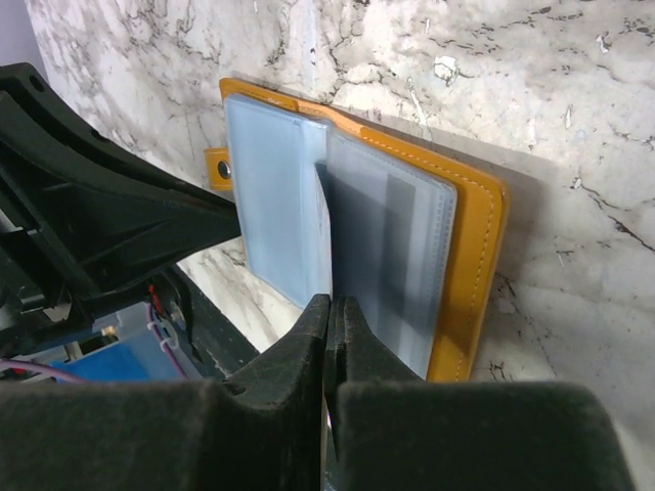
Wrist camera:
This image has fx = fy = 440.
Q: Which is closer to the camera if you compare the spot at pixel (176, 296) and the spot at pixel (145, 193)?
A: The spot at pixel (145, 193)
Q: Can you tell how far the spot at pixel (323, 222) is from the camera? Use cm.
A: 15.7 cm
Q: camera to the spot at pixel (425, 254) distance pls
Use cm.
A: 13.6 cm
Q: The spot at pixel (508, 42) is less than 4 cm from camera, true? (yes/no)
A: No
Q: Say the depth of the spot at pixel (291, 179). Use cm.
A: 18.4 cm
Q: I'd like the distance from the camera to the spot at pixel (430, 179). Use cm.
A: 12.8 cm
